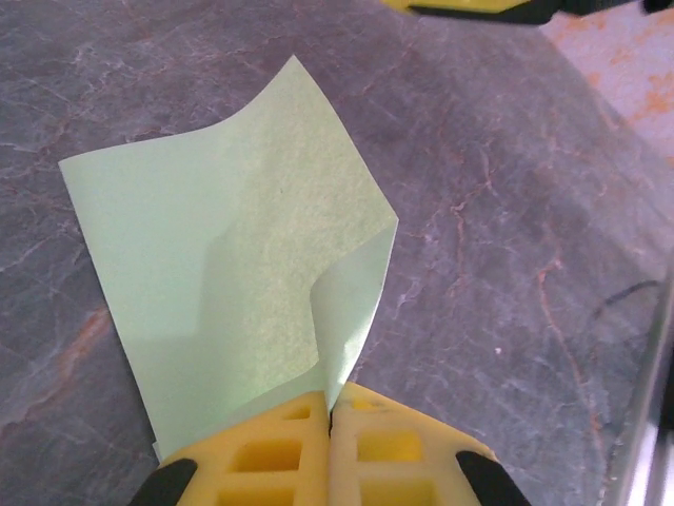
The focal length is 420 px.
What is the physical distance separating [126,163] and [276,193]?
57 mm

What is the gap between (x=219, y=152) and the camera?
0.572 feet

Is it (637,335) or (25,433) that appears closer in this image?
(25,433)

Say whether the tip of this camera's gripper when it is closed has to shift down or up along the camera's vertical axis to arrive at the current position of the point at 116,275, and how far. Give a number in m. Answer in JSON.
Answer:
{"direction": "up", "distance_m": 0.028}

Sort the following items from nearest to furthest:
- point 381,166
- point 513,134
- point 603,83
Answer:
point 381,166
point 513,134
point 603,83

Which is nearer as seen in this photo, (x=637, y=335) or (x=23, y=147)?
(x=23, y=147)

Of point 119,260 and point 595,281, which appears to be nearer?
point 119,260

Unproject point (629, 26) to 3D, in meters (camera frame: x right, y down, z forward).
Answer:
(0.349, -0.266, 0.482)

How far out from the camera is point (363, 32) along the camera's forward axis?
28.8 cm

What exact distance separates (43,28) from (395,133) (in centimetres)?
17.4

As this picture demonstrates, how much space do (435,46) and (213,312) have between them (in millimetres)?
294

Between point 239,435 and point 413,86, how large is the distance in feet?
0.88

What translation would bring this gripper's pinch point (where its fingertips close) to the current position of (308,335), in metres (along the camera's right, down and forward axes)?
(-0.009, -0.007, 0.049)

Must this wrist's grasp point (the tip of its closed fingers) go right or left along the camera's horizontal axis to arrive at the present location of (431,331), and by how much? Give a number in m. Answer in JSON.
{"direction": "right", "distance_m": 0.043}

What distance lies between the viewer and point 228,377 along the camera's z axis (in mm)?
132

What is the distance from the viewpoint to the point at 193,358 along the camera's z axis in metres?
0.13

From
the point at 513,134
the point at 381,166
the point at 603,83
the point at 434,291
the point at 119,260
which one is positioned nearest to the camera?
the point at 119,260

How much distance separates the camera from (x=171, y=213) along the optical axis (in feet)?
0.49

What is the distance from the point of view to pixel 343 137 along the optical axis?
8.56 inches

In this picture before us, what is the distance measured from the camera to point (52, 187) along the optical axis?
0.450 feet

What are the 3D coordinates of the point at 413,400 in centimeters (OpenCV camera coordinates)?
(3.2, 5.8, 16.3)

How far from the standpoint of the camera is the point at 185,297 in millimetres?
139

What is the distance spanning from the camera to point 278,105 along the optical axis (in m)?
0.21

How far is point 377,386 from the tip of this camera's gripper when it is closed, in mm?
69

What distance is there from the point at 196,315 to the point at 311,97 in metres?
0.14

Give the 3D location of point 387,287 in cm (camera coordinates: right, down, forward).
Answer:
(2.5, 1.5, 18.5)

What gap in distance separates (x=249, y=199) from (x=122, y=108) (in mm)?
63
